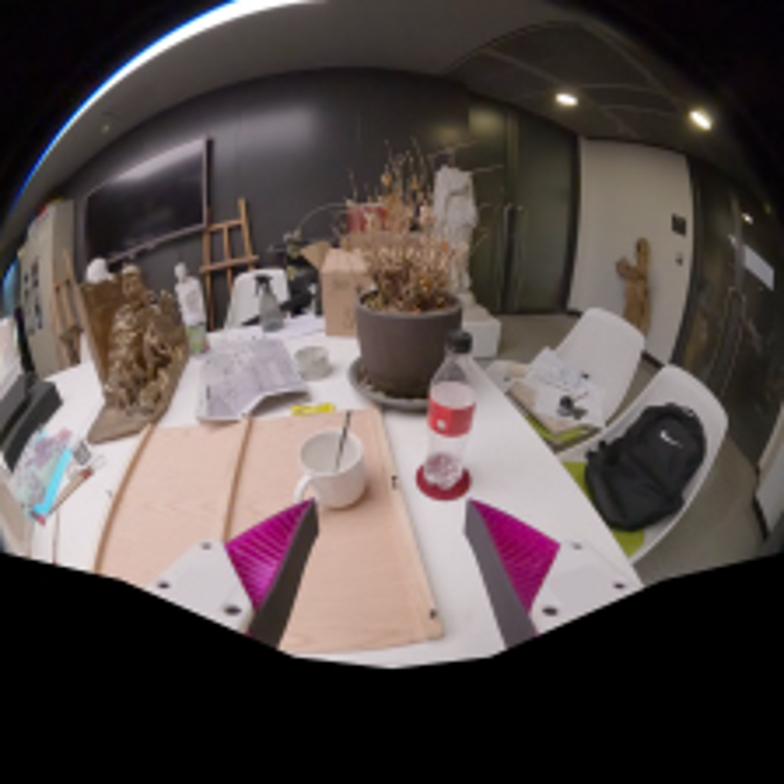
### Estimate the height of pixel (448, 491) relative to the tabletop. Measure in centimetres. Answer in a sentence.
It's 0.0 cm up.

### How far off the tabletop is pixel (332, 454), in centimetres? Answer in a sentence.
It's 5.0 cm up.

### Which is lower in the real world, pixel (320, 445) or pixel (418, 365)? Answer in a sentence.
Pixel (320, 445) is lower.

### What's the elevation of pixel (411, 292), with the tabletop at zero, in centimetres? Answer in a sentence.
Its height is 23.1 cm.

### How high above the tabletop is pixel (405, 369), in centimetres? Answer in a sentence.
Its height is 9.5 cm.

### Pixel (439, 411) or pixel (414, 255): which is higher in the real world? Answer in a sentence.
Pixel (414, 255) is higher.

